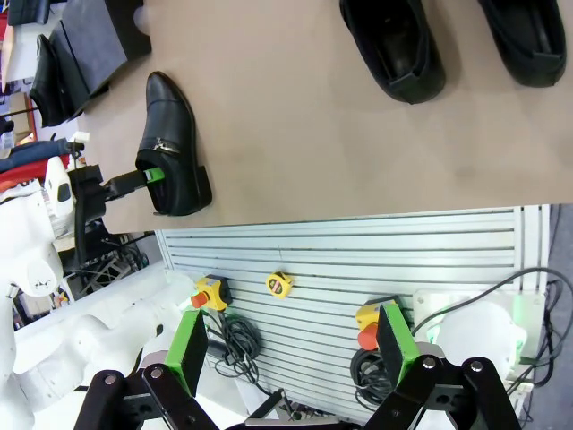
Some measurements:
Q1. how far between the stand at <94, 40> and the point at <397, 64>
Reply in plain English.
A1. The stand at <94, 40> and the point at <397, 64> are 61.2 centimetres apart.

Q2. Is the stand at <94, 40> nearer the camera than the point at <397, 64>, or is it the reverse? Reply in plain English.
A2. Out of the stand at <94, 40> and the point at <397, 64>, closest to the camera is the point at <397, 64>.

Q3. If I'm looking through this camera, how far away is the point at <128, 160>? Reply in plain English.
A3. Measured from the camera, the point at <128, 160> is 72.4 centimetres away.

Q4. which is deeper the point at <99, 352> or the point at <442, 323>
Reply in plain English.
A4. Of the point at <99, 352> and the point at <442, 323>, the one farther from the camera is the point at <99, 352>.

Q5. From where this photo was taken, how far away is the point at <168, 44>? Reply in plain English.
A5. The distance from the camera to the point at <168, 44> is 52.0 centimetres.

